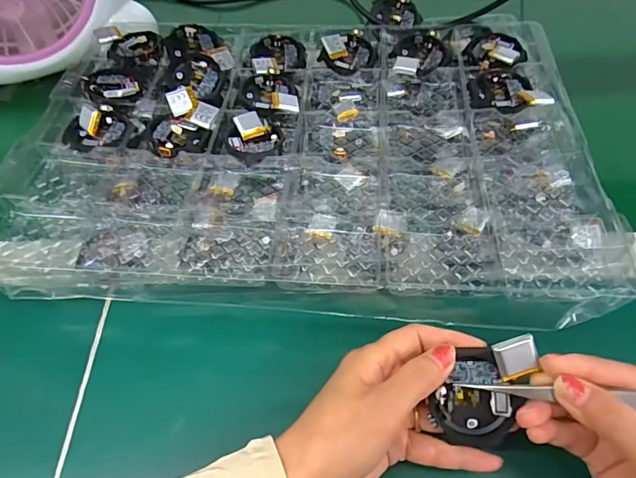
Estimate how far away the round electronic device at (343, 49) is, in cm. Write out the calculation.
Opposite edges: (317, 59), (376, 59)
Real size ≈ 5.7 cm
Apparent size = 376 − 317 = 59 px
Focal length ≈ 440 px
Distance from the camera = focal length × real size / apparent size = 440 × 5.7 / 59 = 42.5 cm
